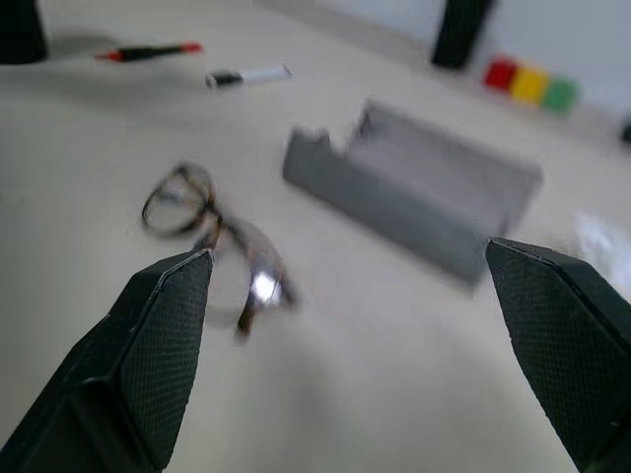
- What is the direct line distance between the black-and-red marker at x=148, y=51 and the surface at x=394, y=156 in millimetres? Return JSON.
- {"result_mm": 318}
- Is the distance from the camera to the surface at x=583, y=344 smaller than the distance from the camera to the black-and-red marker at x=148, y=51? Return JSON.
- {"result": true}
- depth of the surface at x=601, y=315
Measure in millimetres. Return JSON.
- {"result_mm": 61}
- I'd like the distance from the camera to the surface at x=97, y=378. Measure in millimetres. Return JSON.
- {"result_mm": 55}
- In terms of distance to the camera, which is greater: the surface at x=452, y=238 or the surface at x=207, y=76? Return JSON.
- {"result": "surface at x=207, y=76"}
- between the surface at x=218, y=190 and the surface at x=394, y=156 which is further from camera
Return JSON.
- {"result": "surface at x=394, y=156"}
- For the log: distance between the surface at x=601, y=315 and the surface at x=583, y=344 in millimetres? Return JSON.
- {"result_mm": 7}
